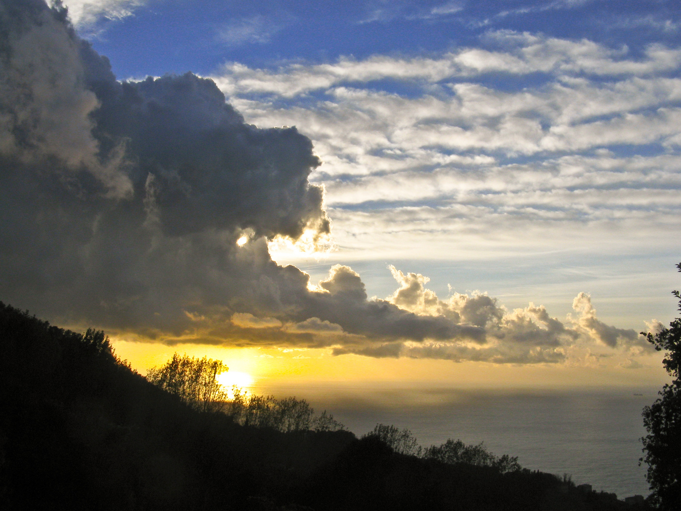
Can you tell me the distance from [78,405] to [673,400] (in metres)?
40.1

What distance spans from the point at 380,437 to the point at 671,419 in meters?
44.3

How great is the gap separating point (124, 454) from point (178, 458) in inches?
453

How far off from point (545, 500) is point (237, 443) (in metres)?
36.2

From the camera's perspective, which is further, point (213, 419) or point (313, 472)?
point (213, 419)

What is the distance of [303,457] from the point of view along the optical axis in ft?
218

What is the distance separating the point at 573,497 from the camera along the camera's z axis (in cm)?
5628

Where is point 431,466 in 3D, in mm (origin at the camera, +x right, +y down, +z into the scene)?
(12580, 29178, 66125)

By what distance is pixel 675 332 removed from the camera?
27.2 m

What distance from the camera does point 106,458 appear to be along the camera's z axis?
3042 centimetres

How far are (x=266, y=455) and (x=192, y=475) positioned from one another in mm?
19883

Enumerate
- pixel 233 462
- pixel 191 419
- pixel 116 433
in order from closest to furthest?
1. pixel 116 433
2. pixel 233 462
3. pixel 191 419

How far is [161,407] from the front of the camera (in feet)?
224

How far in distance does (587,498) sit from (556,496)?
3.56 meters

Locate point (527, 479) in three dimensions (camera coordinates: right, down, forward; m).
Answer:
(24.98, 29.98, 64.06)

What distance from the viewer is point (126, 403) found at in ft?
188

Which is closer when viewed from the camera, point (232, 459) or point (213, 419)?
point (232, 459)

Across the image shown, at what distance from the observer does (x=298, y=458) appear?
215ft

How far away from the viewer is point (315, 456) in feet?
218

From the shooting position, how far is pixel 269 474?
47.0 metres

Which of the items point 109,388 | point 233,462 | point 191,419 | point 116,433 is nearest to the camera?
point 116,433

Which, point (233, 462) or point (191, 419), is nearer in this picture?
point (233, 462)

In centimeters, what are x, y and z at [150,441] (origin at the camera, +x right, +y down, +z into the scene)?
(-1739, 1696, 4372)
